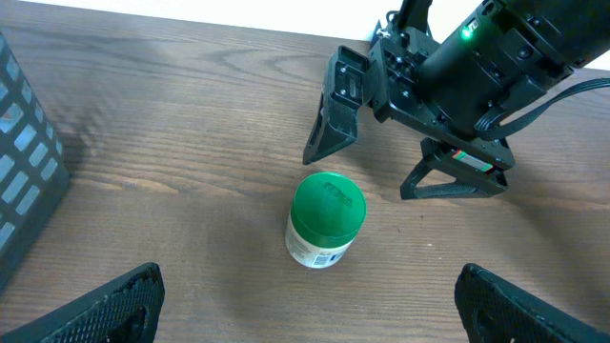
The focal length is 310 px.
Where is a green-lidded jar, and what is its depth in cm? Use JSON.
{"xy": [327, 215], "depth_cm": 26.6}
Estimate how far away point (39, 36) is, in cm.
46.5
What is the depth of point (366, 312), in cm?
30.5
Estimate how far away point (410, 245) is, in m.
0.354
